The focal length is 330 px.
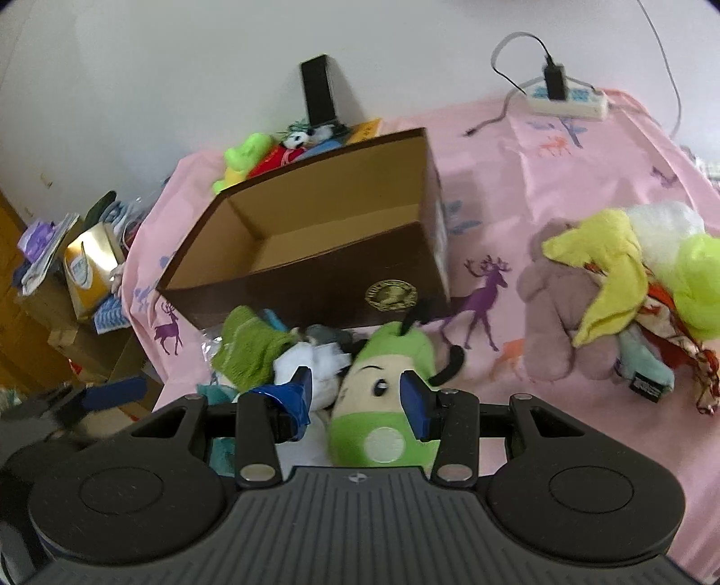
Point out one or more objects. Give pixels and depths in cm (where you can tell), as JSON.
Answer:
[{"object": "pink sheet", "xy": [518, 189], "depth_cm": 37.9}, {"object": "white fluffy toy", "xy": [315, 360]}, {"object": "brownish plush bear", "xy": [558, 306], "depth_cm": 23.0}, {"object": "open brown cardboard box", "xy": [315, 279], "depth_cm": 27.9}, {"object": "yellow cloth", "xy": [624, 268], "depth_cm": 18.6}, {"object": "green knitted cloth", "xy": [252, 347], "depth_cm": 26.4}]

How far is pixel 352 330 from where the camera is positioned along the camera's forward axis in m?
0.318

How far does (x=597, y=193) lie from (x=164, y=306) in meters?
0.725

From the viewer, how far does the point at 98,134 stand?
802mm

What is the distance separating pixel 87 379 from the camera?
1.032 meters

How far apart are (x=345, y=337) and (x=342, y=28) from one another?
0.627 metres

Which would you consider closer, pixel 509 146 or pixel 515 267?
pixel 515 267

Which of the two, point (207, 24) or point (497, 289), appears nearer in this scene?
point (497, 289)

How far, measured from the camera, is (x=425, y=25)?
0.493m

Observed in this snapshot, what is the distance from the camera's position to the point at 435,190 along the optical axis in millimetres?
321

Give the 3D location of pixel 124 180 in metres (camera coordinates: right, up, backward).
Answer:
(-0.856, 0.413, -0.956)

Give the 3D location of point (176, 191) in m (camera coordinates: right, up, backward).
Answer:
(-0.472, 0.263, -0.752)

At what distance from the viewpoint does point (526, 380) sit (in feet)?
0.760

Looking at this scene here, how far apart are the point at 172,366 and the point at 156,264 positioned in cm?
26.3

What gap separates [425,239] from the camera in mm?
242

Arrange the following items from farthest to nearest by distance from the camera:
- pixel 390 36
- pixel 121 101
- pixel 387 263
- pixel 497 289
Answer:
pixel 121 101
pixel 390 36
pixel 497 289
pixel 387 263

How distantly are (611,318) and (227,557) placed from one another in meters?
0.254

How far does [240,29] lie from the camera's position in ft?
1.786
